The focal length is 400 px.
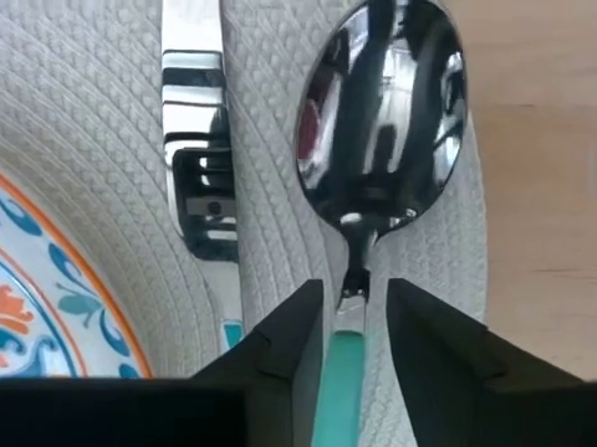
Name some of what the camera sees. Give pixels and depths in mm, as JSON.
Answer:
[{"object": "knife", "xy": [192, 124], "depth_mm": 100}, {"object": "teal-handled spoon", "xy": [382, 112], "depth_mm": 90}]

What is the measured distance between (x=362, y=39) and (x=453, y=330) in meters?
0.063

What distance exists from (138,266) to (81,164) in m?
0.032

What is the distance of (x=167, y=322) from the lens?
0.405ft

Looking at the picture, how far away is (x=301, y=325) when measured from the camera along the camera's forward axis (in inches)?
2.91

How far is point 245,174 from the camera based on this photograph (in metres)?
0.105

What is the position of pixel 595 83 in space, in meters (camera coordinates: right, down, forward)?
(0.072, -0.034, 0.094)

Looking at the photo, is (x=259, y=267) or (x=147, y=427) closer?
(x=147, y=427)

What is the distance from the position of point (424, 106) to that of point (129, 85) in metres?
0.070

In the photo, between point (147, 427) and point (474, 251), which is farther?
point (474, 251)

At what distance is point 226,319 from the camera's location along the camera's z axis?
0.117 meters

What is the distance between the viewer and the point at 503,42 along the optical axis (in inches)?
3.62

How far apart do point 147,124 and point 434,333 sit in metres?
0.083

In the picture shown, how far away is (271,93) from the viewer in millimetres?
98

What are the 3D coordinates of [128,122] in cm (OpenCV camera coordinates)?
(-4.3, -2.5, 10.2)

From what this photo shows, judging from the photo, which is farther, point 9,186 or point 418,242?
point 418,242

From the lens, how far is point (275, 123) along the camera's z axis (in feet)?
0.328

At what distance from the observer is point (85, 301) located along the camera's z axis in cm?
10.8
